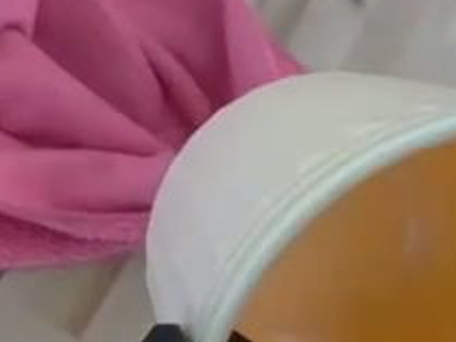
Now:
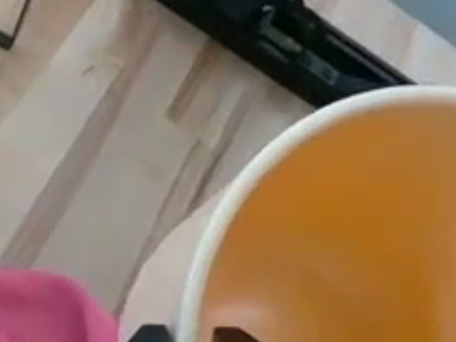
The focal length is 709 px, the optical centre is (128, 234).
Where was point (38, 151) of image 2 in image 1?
out of view
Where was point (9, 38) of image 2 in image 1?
out of view
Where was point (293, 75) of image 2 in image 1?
out of view
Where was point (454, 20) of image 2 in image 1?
out of view
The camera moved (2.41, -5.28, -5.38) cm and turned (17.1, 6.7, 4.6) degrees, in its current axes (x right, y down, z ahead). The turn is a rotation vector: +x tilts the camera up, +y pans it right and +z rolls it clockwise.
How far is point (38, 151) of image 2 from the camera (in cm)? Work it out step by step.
Match in image 1: out of view, so can't triangulate
Estimated depth ≈ 45.5 cm
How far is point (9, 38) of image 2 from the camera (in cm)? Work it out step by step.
Match in image 1: out of view, so can't triangulate
Estimated depth ≈ 47.9 cm
